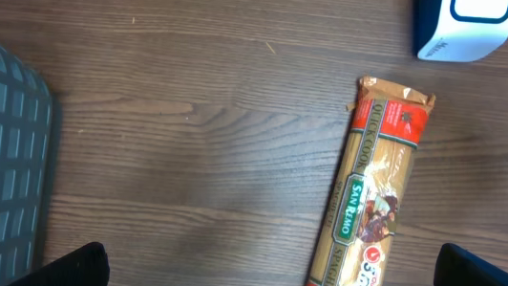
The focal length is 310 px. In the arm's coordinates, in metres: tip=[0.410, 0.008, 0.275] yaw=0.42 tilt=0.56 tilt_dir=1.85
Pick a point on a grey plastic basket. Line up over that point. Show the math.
Grey plastic basket: at (6, 99)
Where the gripper would land: (246, 202)
Gap right in the image ≈ -0.211 m
Gap up in the image ≈ 0.093 m
Image right, in the arm's axes = (cos(yaw), sin(yaw)) = (cos(0.42), sin(0.42)) = (0.913, 0.408)
Image up, in the arm's axes = (-sin(yaw), cos(yaw)) = (-0.408, 0.913)
Move = gap right × image right + gap up × image up = -0.211 × (0.913, 0.408) + 0.093 × (-0.408, 0.913) = (-0.231, -0.001) m
Target = tip + move = (0.410, 0.008) + (-0.231, -0.001) = (0.179, 0.007) m
Distance to move = √((-0.231)² + (-0.001)²) = 0.231 m
Already lined up (within 0.02 m)? 0.231 ≥ 0.02, so no
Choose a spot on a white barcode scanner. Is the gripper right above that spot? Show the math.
White barcode scanner: at (464, 6)
Where the gripper would land: (246, 202)
Gap right in the image ≈ 0.239 m
Gap up in the image ≈ 0.224 m
Image right, in the arm's axes = (cos(yaw), sin(yaw)) = (cos(0.42), sin(0.42)) = (0.913, 0.408)
Image up, in the arm's axes = (-sin(yaw), cos(yaw)) = (-0.408, 0.913)
Move = gap right × image right + gap up × image up = 0.239 × (0.913, 0.408) + 0.224 × (-0.408, 0.913) = (0.127, 0.302) m
Target = tip + move = (0.410, 0.008) + (0.127, 0.302) = (0.537, 0.310) m
Distance to move = √(0.127² + 0.302²) = 0.328 m
Lined up (within 0.02 m)? 0.328 ≥ 0.02, so no
